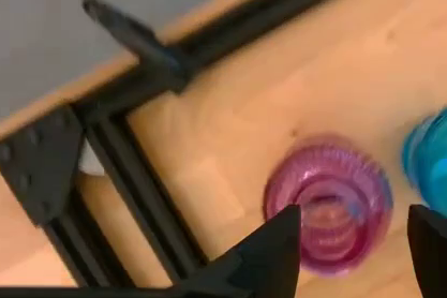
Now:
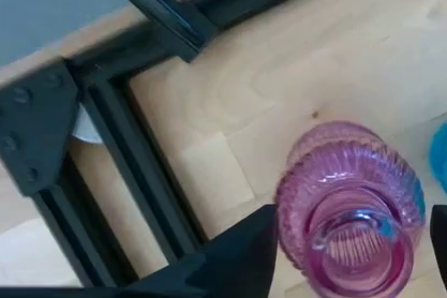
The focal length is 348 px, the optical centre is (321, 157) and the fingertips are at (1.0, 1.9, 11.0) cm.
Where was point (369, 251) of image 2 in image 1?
[340, 232]
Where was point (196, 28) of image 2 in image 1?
[182, 66]
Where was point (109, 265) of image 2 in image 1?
[114, 284]
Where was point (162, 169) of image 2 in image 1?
[160, 194]
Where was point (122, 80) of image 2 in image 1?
[121, 117]
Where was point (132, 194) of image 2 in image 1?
[134, 218]
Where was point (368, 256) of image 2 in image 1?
[339, 236]
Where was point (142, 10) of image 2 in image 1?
[134, 54]
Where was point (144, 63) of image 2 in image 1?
[139, 100]
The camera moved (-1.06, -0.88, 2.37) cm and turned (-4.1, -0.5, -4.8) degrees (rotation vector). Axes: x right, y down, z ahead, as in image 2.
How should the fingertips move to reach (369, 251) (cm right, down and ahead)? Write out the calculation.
In image 1: (340, 232)
Lens distortion: small
With the camera's turn undone = (340, 232) rotated by (4.1, 0.5, 4.8) degrees = (338, 208)
Parallax in y = 208 - 251 = -43 px
Pixels from centre = 208 - 157 = 51 px
Depth = (focal length × move down - pixels from centre × move ahead) / parallax = (348 × (-0.88) - 51 × 2.37) / (-43) = (-306.24 - 120.87) / (-43) = -427.11 / (-43) = 9.9 cm
Right of the camera = (x - centre x) × depth / focal length = (369 - 321) × 9.9 / 348 = 1.4 cm
Down from the camera = (y - centre y) × depth / focal length = (251 - 157) × 9.9 / 348 = 2.7 cm
Offset = (right, down, depth) - fingertips = (1.4, 2.7, 9.9) - (1.0, 1.9, 11.0) = (0.4, 0.8, -1.1) cm
Between the fingers? yes
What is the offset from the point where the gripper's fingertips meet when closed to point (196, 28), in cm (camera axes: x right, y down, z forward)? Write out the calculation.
In image 1: (182, 66)
Lens distortion: small
With the camera's turn undone = (182, 66) rotated by (4.1, 0.5, 4.8) degrees = (192, 28)
Parallax in x = 192 - 196 = -4 px, too small to triangulate
Depth by eye ≈ 17.5 cm
Right of the camera = (x - centre x) × depth / focal length = (196 - 321) × 17.5 / 348 = -6.3 cm
Down from the camera = (y - centre y) × depth / focal length = (28 - 157) × 17.5 / 348 = -6.5 cm
Offset = (right, down, depth) - fingertips = (-6.3, -6.5, 17.5) - (1.0, 1.9, 11.0) = (-7.3, -8.4, 6.5) cm
Between the fingers? no
